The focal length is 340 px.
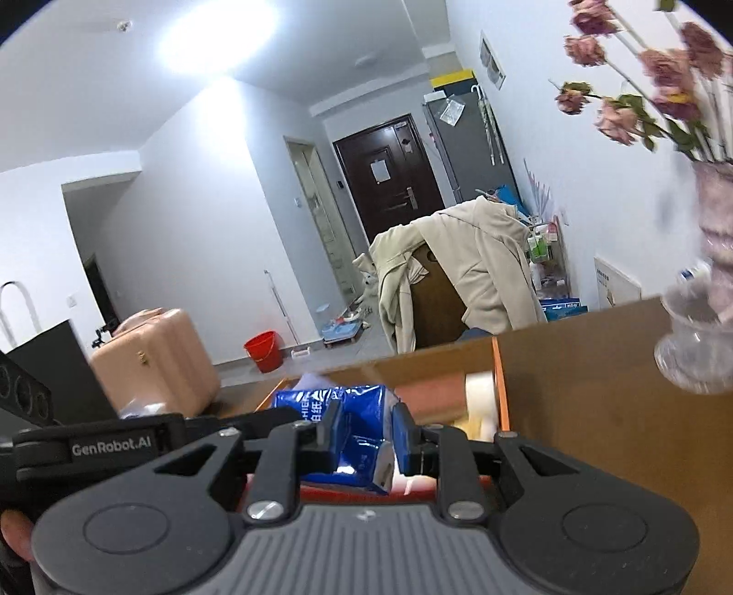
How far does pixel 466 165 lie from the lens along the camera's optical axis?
8.431ft

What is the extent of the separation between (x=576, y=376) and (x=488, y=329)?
0.636m

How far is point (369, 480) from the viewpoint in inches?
5.26

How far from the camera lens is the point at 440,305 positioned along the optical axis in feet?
3.591

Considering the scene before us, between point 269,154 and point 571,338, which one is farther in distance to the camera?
point 269,154

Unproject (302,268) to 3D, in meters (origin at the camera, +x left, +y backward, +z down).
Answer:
(0.605, -3.000, -0.560)

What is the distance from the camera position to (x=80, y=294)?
205.3cm

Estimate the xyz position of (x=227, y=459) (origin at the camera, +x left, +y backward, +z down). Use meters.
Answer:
(0.035, -0.075, 0.032)

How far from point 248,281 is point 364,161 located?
8.403 ft

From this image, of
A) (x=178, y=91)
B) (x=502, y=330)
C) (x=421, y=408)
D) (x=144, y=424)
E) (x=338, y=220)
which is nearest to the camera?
(x=144, y=424)

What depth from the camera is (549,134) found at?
122.4 cm

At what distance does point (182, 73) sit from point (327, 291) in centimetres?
256.1

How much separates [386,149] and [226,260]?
2717 mm

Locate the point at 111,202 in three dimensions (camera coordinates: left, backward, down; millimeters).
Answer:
(3087, -2994, -1535)

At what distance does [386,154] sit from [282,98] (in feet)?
5.367

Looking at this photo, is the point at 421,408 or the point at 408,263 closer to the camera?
the point at 421,408

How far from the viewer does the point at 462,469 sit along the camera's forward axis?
0.237 ft

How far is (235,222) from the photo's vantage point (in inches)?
108.65

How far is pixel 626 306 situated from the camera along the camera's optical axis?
0.473m

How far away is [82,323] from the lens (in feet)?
6.702

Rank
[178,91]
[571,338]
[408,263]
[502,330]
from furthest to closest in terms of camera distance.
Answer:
[178,91] → [408,263] → [502,330] → [571,338]

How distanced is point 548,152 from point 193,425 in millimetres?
1795

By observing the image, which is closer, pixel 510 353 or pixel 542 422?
pixel 542 422
